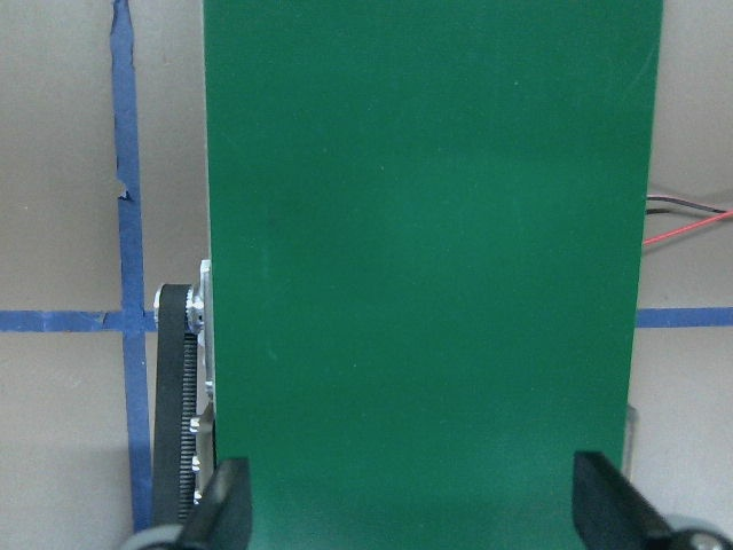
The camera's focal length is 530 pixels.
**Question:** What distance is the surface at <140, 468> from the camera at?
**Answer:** 261 mm

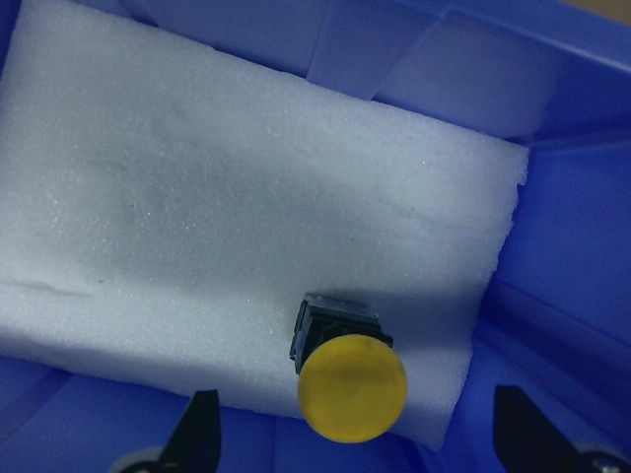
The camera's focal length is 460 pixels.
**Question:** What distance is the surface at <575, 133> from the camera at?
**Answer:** 192 mm

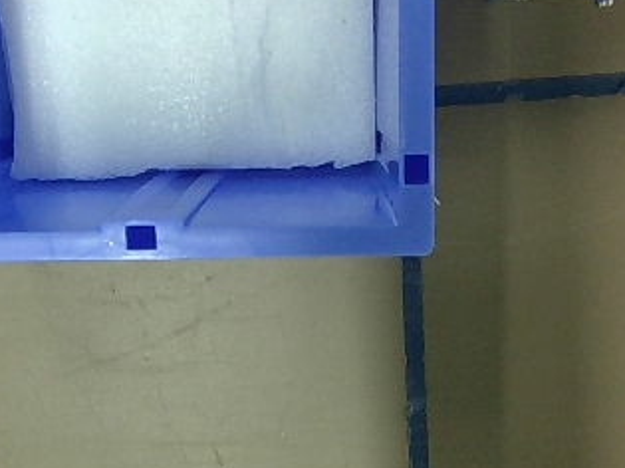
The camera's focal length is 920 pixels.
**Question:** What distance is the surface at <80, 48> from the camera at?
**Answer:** 409 mm

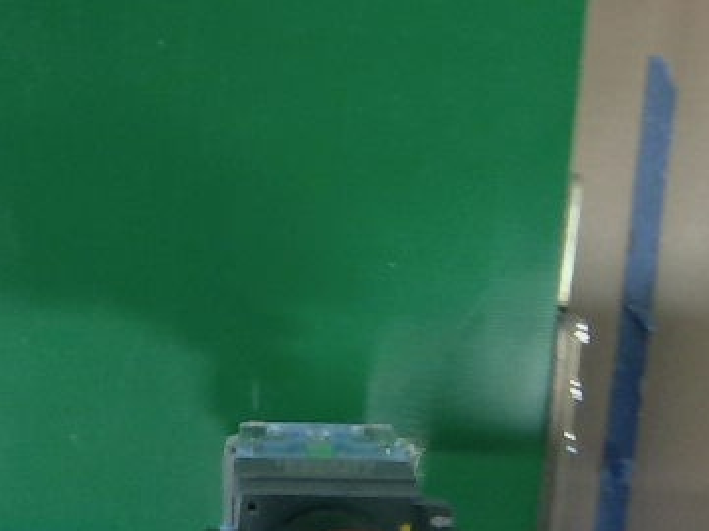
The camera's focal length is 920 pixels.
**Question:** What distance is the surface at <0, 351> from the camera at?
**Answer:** 227 mm

